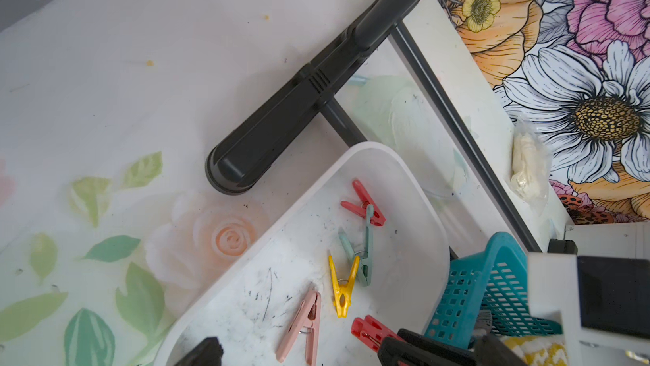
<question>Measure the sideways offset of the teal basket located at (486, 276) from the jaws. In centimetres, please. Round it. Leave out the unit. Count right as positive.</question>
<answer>+12</answer>
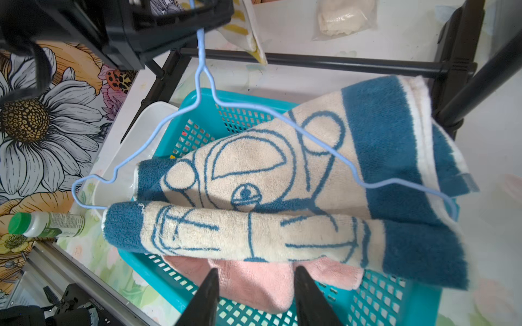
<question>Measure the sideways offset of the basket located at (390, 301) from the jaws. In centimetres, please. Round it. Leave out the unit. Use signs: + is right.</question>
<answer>+12</answer>
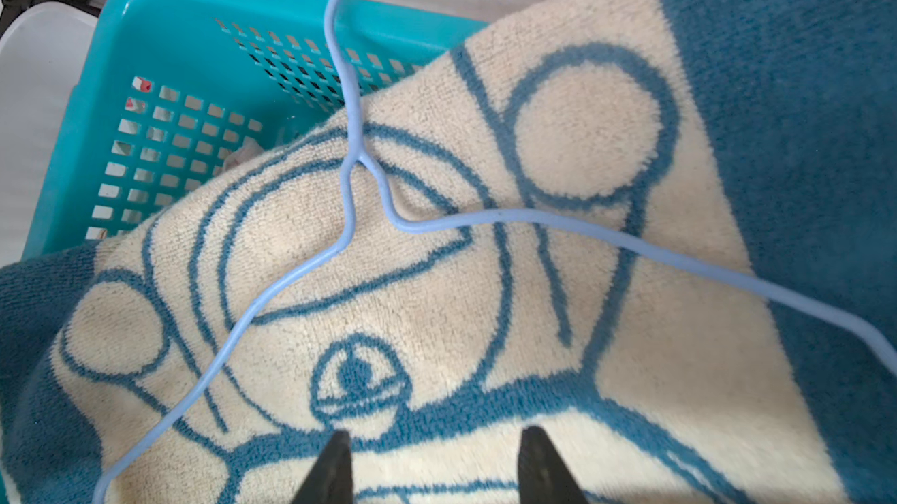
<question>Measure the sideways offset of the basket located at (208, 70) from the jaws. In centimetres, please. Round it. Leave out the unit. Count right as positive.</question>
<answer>-13</answer>
